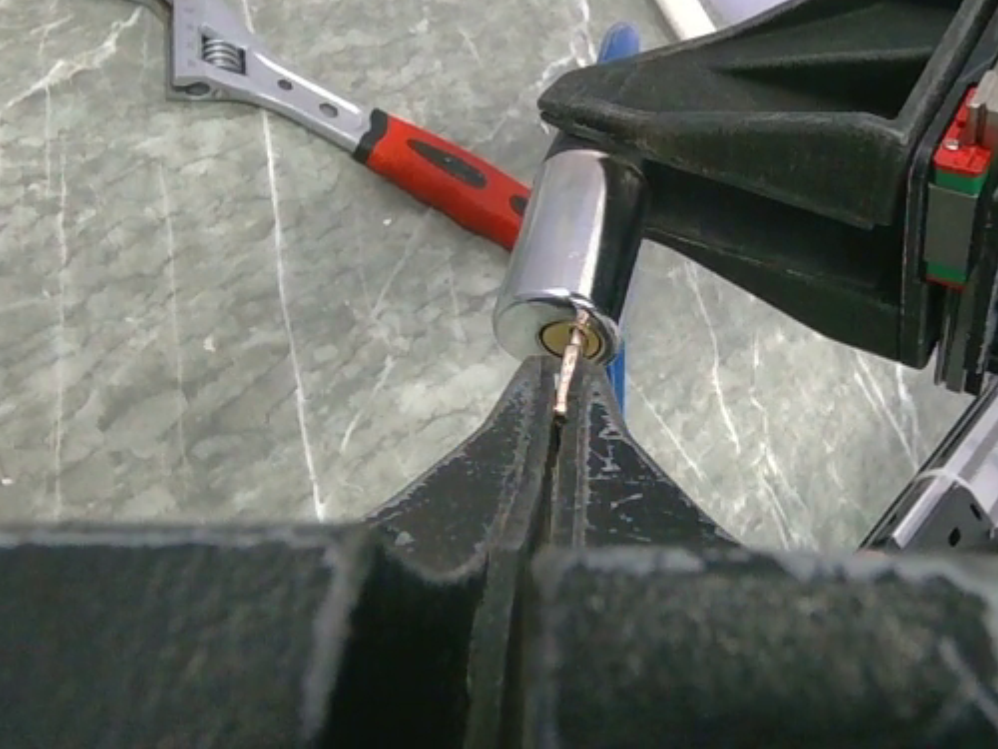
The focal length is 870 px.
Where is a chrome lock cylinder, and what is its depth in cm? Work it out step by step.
Pixel: (571, 250)
Edges: (515, 244), (632, 270)
Apparent span = √((632 − 515)² + (270 − 244)²) = 120 px
Real span ≈ 2.3 cm
Depth = focal length × real span ÷ apparent span = 870 × 2.3 ÷ 120 = 16.7 cm
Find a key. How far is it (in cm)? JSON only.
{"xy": [563, 378], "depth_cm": 13.0}
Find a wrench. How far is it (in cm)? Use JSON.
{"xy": [330, 114], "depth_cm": 38.0}
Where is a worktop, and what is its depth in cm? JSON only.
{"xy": [0, 230], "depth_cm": 28.2}
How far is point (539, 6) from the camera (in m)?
0.533
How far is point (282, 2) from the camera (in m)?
0.409
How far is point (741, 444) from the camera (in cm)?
43.7
